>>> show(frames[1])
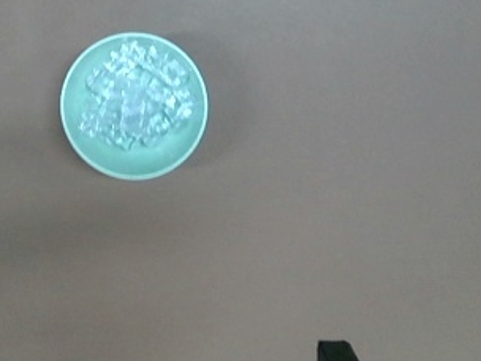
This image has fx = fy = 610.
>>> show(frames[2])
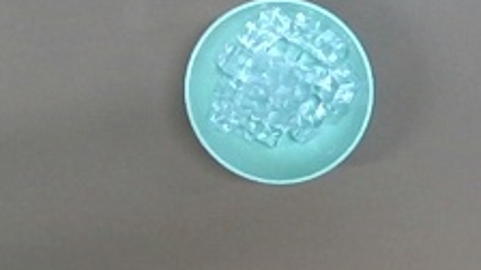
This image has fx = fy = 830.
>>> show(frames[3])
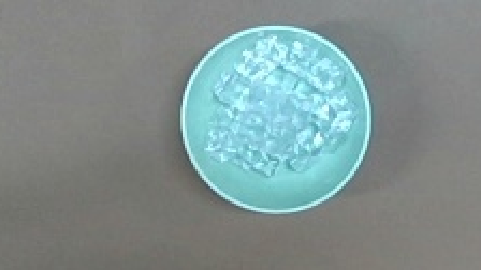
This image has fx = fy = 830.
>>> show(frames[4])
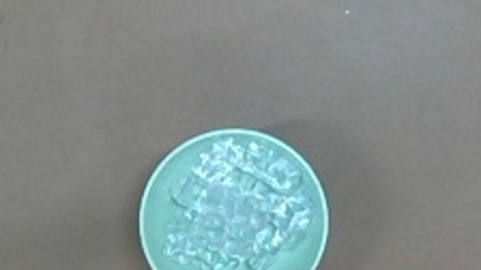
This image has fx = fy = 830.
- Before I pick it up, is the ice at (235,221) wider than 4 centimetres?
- Yes
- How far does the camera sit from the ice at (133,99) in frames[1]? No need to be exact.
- Roughly 58 centimetres
